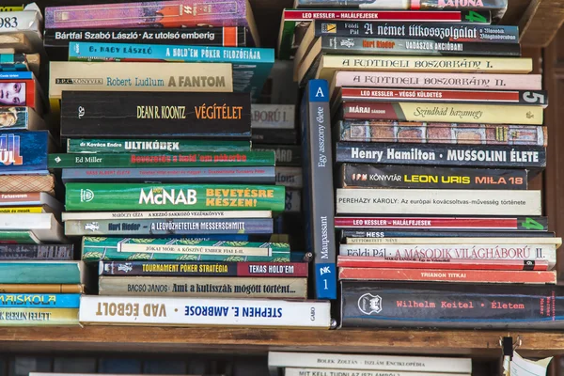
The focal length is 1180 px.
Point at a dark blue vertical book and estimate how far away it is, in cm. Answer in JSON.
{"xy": [320, 187], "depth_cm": 111.2}
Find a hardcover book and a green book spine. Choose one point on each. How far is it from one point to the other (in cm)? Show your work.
Hardcover book: pixel (157, 53), depth ≈ 115.2 cm
Green book spine: pixel (163, 159), depth ≈ 111.8 cm
Difference in the image plane ≈ 10.5 cm
Depth difference = 115.2 - 111.8 = 3.4 cm
Total distance = √(difference in the image plane² + depth difference²) = √(10.5² + 3.4²) = 11.0 cm
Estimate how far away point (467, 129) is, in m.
1.132
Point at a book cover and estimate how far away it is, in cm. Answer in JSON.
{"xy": [204, 312], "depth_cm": 107.0}
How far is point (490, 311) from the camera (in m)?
1.085
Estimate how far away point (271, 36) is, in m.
1.292
